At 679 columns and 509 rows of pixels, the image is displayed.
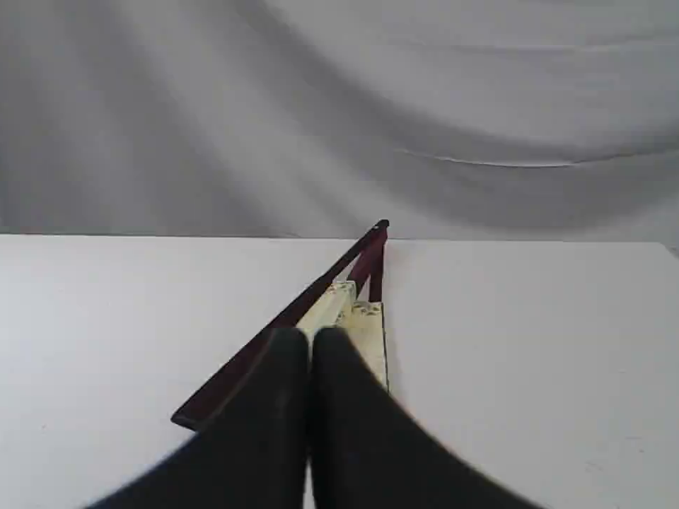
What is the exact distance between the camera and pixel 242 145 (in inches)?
58.07

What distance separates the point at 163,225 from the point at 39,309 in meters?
1.00

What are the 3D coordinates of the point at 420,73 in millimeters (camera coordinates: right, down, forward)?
(180, -404, 1429)

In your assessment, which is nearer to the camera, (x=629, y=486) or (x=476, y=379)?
(x=629, y=486)

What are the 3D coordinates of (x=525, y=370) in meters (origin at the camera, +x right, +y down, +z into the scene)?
(0.140, 0.087, 0.503)

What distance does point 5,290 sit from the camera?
58.9 centimetres

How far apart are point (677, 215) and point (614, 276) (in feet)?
3.71

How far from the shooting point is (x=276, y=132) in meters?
1.47

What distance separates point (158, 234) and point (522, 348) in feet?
3.87

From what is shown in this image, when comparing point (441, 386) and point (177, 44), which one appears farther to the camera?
point (177, 44)

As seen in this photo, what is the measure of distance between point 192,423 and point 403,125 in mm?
1156

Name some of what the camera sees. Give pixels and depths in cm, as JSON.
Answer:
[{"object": "fan", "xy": [356, 310], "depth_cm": 56.1}]

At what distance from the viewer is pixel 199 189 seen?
151.1 centimetres

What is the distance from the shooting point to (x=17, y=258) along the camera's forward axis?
649 millimetres

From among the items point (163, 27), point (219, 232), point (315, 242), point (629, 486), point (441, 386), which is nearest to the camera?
point (629, 486)

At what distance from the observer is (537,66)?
4.720 feet

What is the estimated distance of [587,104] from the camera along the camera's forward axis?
1.49 metres

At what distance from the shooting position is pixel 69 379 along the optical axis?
1.548ft
